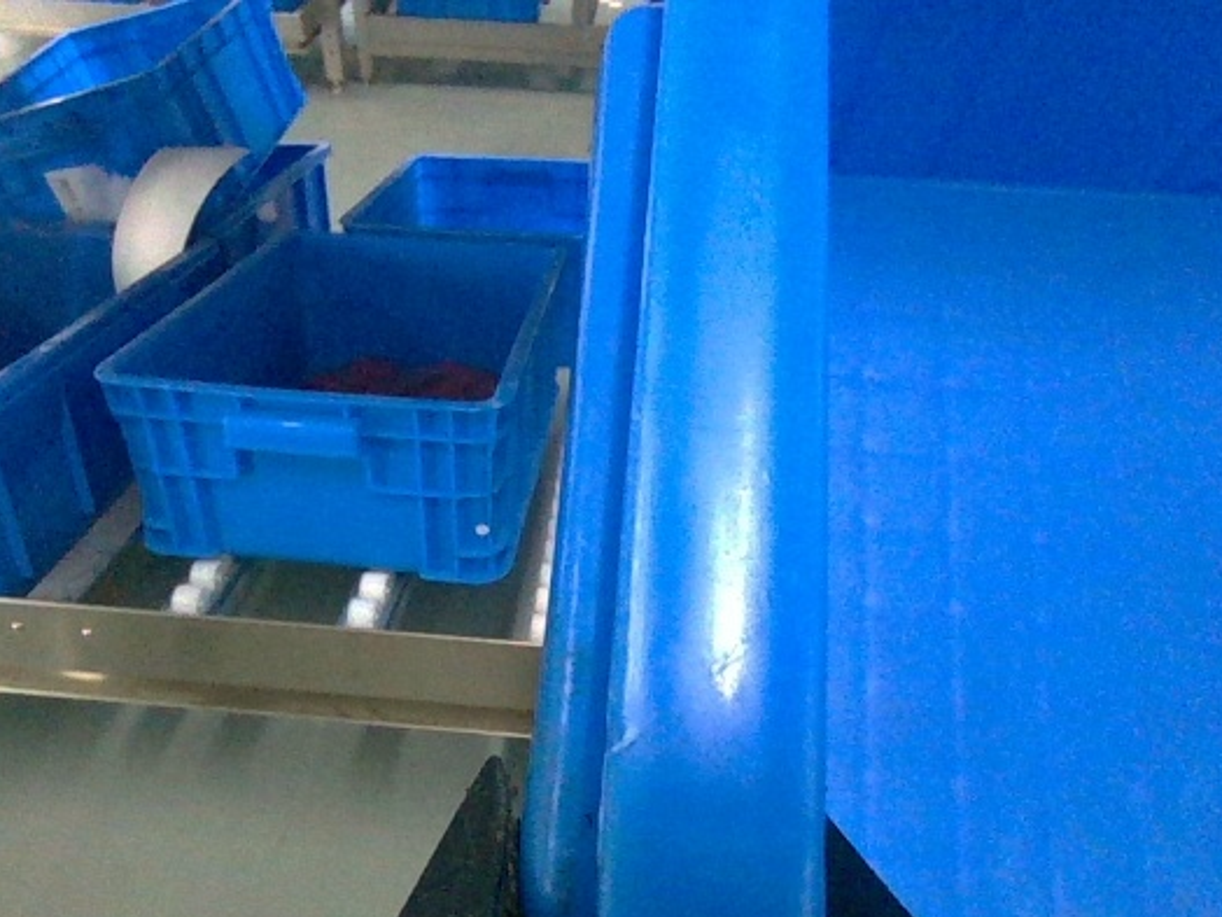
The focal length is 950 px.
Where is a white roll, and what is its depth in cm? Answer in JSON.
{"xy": [173, 185], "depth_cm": 102.2}
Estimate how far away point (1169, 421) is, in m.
0.26
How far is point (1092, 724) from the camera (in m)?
0.23
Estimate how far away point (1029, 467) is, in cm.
24.8
